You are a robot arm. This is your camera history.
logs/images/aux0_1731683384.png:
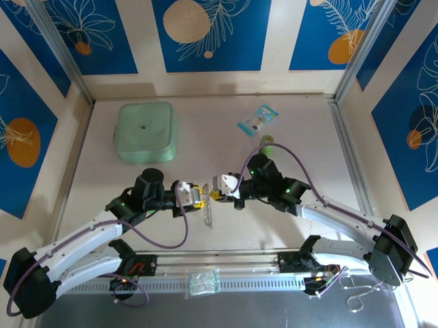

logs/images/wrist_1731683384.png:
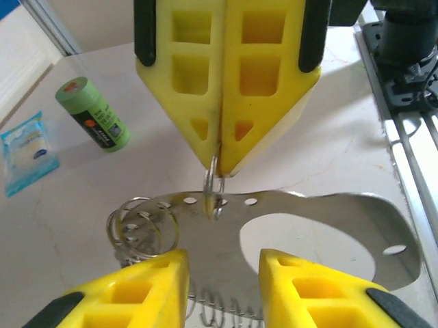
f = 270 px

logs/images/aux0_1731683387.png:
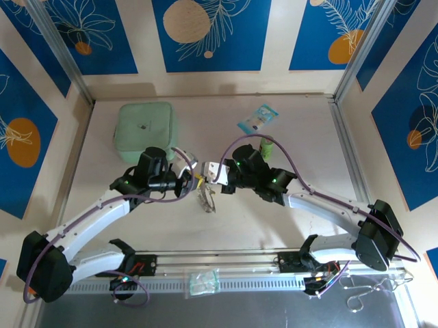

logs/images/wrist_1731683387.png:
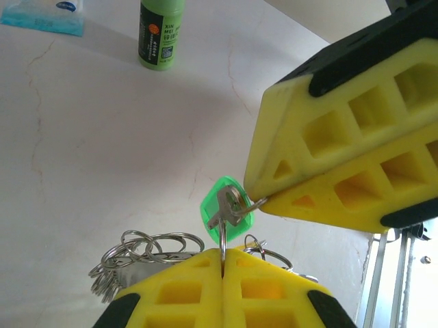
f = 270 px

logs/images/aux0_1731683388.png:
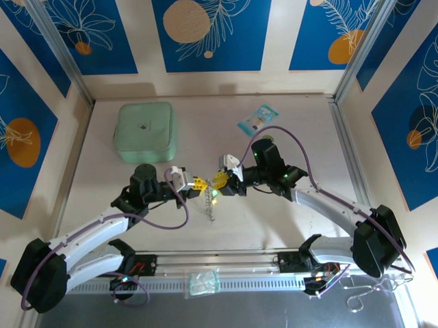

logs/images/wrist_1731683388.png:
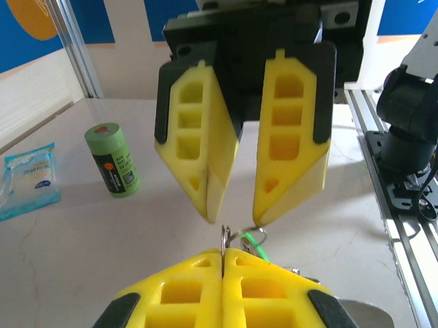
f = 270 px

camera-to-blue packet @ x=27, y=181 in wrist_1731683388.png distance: 0.45 m
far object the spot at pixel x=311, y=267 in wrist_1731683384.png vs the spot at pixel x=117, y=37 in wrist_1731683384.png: the spot at pixel x=117, y=37 in wrist_1731683384.png
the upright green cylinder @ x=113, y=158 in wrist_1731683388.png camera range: 0.38 m
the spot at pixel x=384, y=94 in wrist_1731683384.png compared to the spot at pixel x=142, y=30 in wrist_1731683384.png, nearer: the spot at pixel x=142, y=30 in wrist_1731683384.png
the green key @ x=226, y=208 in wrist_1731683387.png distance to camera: 0.10 m
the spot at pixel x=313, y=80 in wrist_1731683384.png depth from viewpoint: 0.07 m
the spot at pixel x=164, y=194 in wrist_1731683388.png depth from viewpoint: 0.42 m
